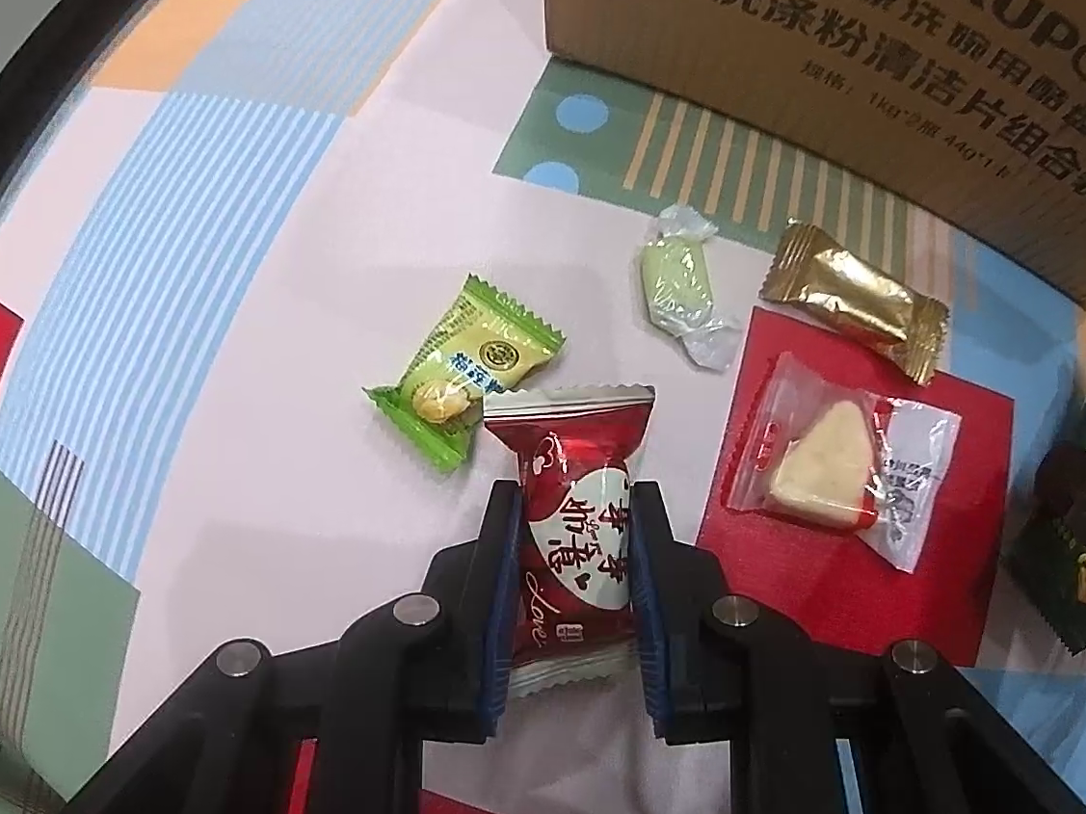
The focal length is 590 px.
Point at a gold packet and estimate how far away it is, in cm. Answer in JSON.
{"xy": [855, 296], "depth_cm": 15.3}
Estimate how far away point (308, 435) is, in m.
0.147
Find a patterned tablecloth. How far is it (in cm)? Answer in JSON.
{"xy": [215, 196], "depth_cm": 17.4}
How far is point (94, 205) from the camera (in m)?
0.174
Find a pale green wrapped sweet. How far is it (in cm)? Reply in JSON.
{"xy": [682, 288], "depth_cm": 15.3}
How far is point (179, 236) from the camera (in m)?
0.169
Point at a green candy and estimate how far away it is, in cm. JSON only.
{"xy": [465, 384], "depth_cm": 13.9}
